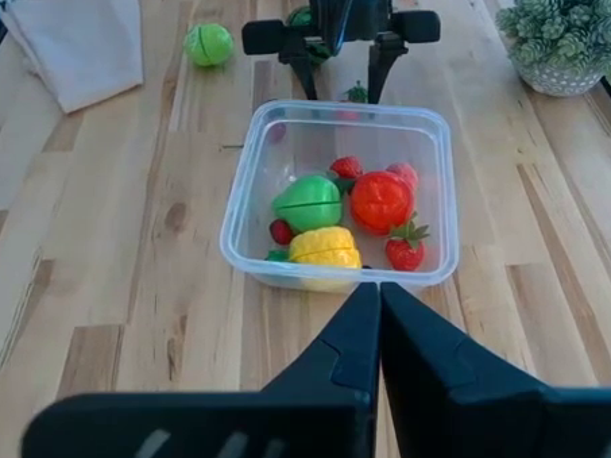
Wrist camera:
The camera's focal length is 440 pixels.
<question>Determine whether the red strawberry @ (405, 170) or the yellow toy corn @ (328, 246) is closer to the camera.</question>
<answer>The yellow toy corn.</answer>
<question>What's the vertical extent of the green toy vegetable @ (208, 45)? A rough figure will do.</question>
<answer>~39 mm.</answer>
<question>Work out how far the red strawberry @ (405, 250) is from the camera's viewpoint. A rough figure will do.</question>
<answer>~360 mm.</answer>
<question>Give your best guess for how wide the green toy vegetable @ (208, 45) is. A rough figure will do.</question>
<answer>~54 mm.</answer>
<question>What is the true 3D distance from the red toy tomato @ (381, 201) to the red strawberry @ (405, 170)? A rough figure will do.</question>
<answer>~54 mm.</answer>
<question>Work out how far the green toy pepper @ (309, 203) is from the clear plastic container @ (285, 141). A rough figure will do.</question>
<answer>~87 mm.</answer>
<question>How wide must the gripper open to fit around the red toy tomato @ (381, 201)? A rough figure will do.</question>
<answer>~53 mm.</answer>
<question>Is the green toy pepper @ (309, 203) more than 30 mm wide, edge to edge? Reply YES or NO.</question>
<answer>YES.</answer>
